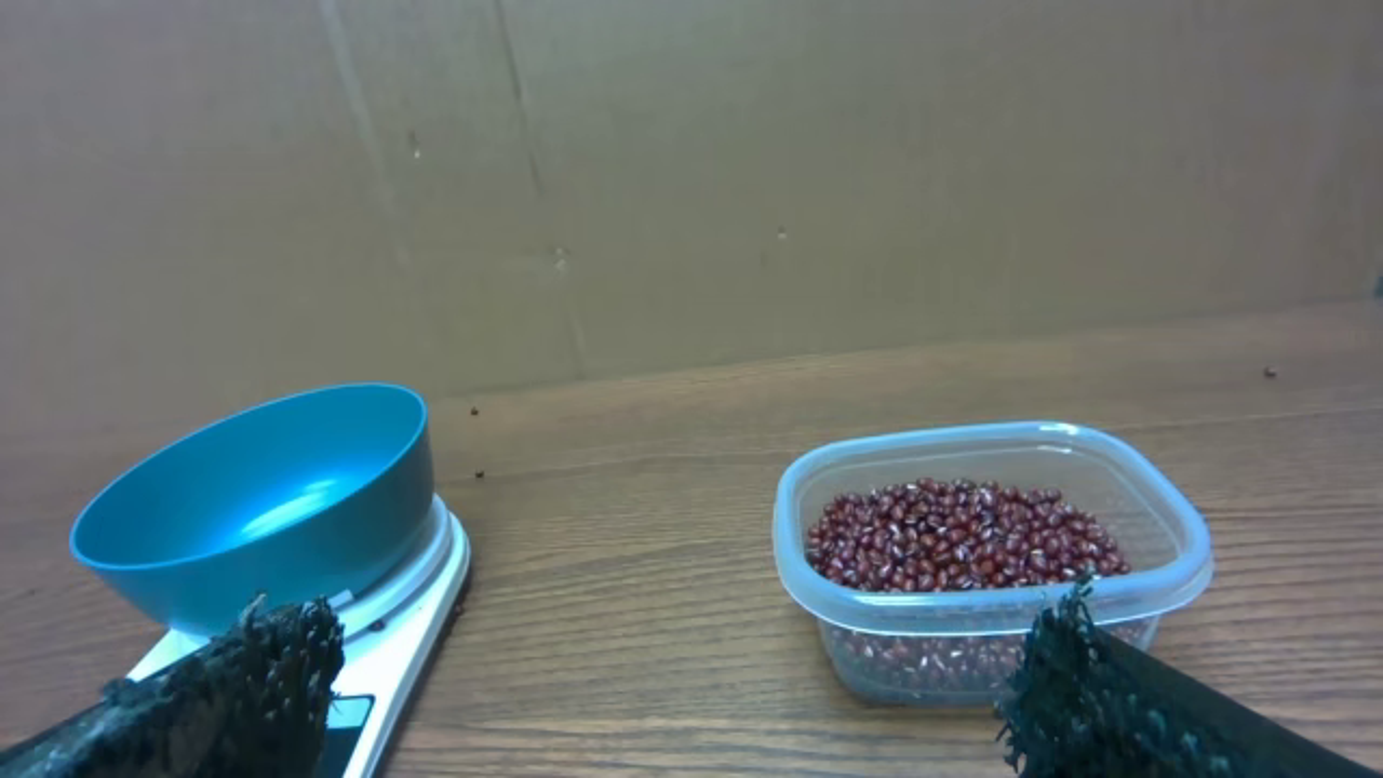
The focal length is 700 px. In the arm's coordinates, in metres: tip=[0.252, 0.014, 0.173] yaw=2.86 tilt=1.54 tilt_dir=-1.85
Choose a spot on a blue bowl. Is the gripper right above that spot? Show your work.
Blue bowl: at (275, 506)
Where the gripper would land: below the picture
Gap right in the picture ≈ -0.277 m
Gap up in the picture ≈ 0.277 m
Picture right, in the arm's axes = (cos(yaw), sin(yaw)) = (cos(2.86), sin(2.86)) = (-0.961, 0.278)
Picture up, in the arm's axes = (-sin(yaw), cos(yaw)) = (-0.278, -0.961)
Move = gap right · picture right + gap up · picture up = -0.277 · (-0.961, 0.278) + 0.277 · (-0.278, -0.961) = (0.189, -0.343) m
New position = tip + move = (0.252, 0.014) + (0.189, -0.343) = (0.441, -0.329) m
Distance to move = √(0.189² + (-0.343)²) = 0.392 m
Lined up (within 0.02 m)? 0.392 ≥ 0.02, so no
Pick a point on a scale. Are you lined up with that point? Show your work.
Scale: at (396, 616)
Where the gripper would land: below the picture
Gap right in the picture ≈ -0.175 m
Gap up in the picture ≈ 0.196 m
Picture right, in the arm's axes = (cos(yaw), sin(yaw)) = (cos(2.86), sin(2.86)) = (-0.961, 0.278)
Picture up, in the arm's axes = (-sin(yaw), cos(yaw)) = (-0.278, -0.961)
Move = gap right · picture right + gap up · picture up = -0.175 · (-0.961, 0.278) + 0.196 · (-0.278, -0.961) = (0.114, -0.237) m
New position = tip + move = (0.252, 0.014) + (0.114, -0.237) = (0.366, -0.223) m
Distance to move = √(0.114² + (-0.237)²) = 0.263 m
Lined up (within 0.02 m)? 0.263 ≥ 0.02, so no
